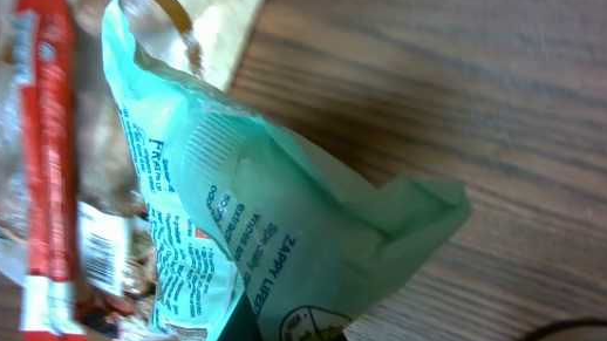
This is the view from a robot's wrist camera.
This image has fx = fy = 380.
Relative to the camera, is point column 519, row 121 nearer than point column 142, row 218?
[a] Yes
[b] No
a
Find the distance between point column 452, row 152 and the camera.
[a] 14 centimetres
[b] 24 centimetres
a
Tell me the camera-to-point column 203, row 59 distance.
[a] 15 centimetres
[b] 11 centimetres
a
